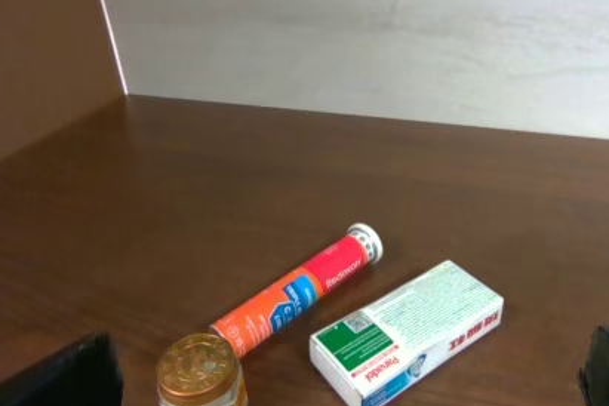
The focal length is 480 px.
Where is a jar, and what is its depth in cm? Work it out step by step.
Location: (202, 391)
Opposite edges: (160, 400), (243, 381)
Size in pixels = √((243 - 160)² + (400 - 381)²) = 85 px
Physical size ≈ 4.0 cm
Depth = focal length × physical size / size in pixels = 480 × 4.0 / 85 = 22.6 cm
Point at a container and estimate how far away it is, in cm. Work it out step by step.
Location: (377, 351)
Opposite edges: (384, 297), (433, 368)
Size in pixels = √((433 - 384)² + (368 - 297)²) = 86 px
Physical size ≈ 5.1 cm
Depth = focal length × physical size / size in pixels = 480 × 5.1 / 86 = 28.5 cm
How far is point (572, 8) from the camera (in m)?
0.523
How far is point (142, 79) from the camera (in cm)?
72.9
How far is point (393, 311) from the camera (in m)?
0.301
